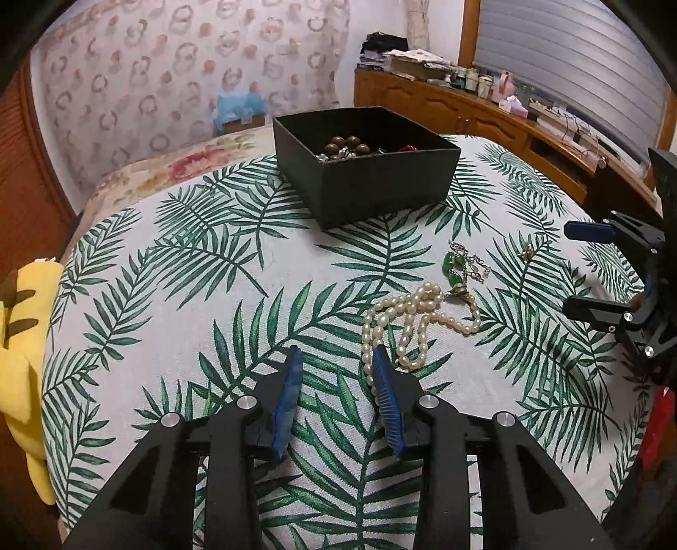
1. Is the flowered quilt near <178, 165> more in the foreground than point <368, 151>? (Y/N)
N.
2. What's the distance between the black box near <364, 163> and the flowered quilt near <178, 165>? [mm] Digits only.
1097
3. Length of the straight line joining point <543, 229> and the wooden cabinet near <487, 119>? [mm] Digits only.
1259
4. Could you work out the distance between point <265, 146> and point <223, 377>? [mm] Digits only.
1061
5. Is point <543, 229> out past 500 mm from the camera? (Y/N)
N.
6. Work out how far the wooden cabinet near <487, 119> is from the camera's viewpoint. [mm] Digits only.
986
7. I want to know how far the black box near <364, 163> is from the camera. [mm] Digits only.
155
